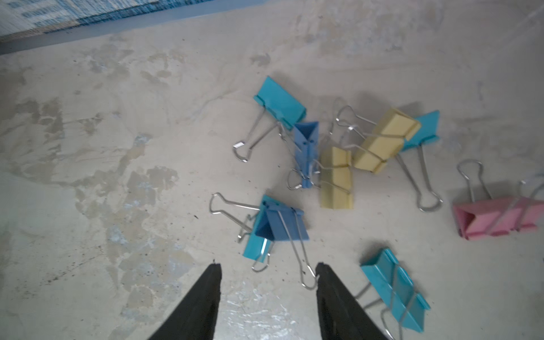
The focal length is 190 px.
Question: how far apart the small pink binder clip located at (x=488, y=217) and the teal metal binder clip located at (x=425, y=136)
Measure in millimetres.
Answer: About 73 millimetres, straight-line.

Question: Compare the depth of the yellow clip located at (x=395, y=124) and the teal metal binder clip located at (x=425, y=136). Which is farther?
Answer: It's the teal metal binder clip.

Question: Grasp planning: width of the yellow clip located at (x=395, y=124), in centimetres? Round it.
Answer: About 3 centimetres across.

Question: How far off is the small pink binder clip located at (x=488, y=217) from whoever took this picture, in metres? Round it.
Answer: Approximately 0.15 metres.

